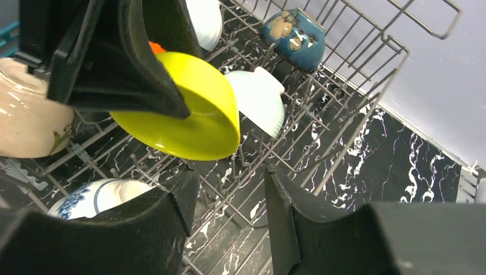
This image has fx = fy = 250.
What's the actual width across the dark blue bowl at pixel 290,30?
10.6 centimetres.

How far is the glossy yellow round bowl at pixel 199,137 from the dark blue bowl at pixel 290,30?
24.5 centimetres.

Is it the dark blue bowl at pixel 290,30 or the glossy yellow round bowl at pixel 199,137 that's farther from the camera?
The dark blue bowl.

